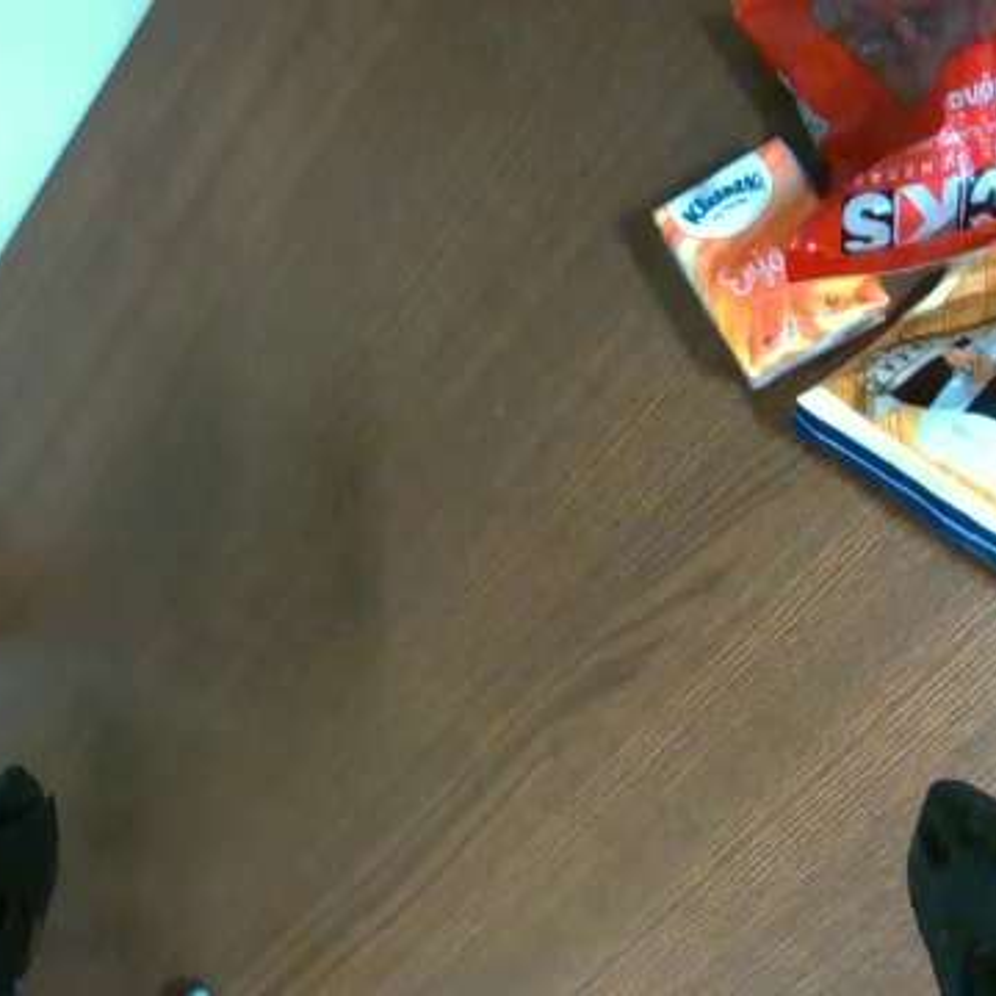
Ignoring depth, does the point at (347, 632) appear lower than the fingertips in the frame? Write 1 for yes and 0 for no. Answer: 0
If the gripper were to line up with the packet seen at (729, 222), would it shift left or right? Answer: right
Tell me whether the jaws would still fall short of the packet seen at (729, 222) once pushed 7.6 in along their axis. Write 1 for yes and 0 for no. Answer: 1
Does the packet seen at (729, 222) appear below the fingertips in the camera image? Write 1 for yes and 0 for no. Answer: 0
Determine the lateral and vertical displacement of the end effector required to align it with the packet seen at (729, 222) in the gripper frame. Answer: right by 3.4 in / up by 1.1 in
